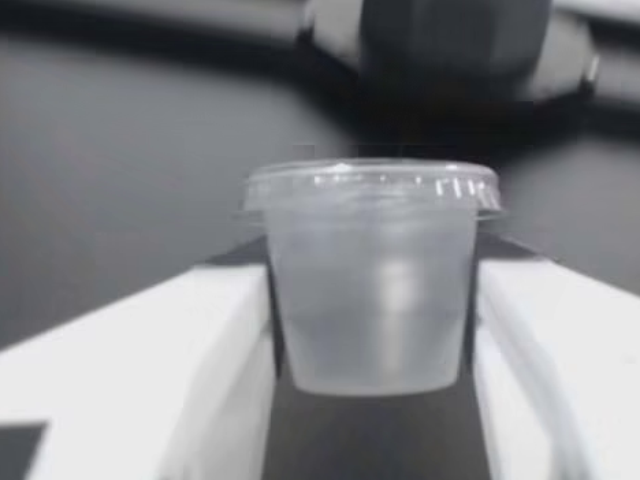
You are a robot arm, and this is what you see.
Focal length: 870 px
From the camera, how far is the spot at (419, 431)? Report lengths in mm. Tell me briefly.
Around 319 millimetres.
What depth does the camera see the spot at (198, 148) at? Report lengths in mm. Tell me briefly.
I'd estimate 473 millimetres.
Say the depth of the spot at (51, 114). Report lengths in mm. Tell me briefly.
It's roughly 485 millimetres from the lens.
